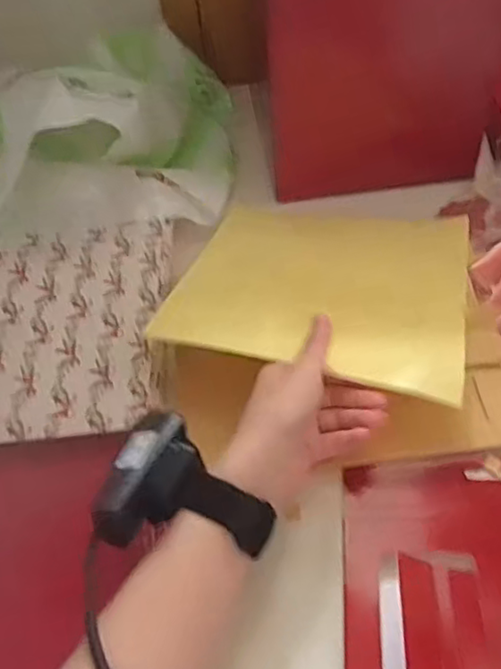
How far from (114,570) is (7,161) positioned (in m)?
0.354

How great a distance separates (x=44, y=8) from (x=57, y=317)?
1.271ft

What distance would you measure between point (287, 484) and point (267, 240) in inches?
9.35

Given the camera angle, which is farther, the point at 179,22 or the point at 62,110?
the point at 179,22

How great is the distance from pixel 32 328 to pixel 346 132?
0.318 metres

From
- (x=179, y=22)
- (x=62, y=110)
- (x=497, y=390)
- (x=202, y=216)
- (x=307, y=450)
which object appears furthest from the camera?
(x=179, y=22)

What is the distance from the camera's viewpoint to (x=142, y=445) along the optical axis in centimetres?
34.9

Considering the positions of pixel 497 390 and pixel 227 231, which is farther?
pixel 227 231

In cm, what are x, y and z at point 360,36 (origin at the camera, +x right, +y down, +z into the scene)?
(9.6, -26.0, 53.1)

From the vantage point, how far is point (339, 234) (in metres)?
0.540

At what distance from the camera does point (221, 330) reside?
46.2cm

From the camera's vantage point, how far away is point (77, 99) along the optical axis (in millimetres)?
511

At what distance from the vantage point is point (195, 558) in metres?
0.334

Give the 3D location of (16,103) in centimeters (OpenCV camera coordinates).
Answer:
(-18.9, -19.0, 53.5)

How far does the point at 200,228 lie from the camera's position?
1.848 ft

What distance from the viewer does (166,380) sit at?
46.6 centimetres

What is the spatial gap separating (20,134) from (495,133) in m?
0.440

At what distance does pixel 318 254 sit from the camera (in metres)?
0.528

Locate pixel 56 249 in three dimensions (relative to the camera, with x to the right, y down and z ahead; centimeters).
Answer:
(-16.0, -7.2, 54.5)

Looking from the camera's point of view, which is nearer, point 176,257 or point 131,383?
point 131,383

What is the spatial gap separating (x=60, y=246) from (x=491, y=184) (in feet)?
1.262

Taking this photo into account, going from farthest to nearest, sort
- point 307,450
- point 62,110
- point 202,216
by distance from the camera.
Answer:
point 202,216, point 62,110, point 307,450

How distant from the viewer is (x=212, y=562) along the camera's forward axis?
338 mm
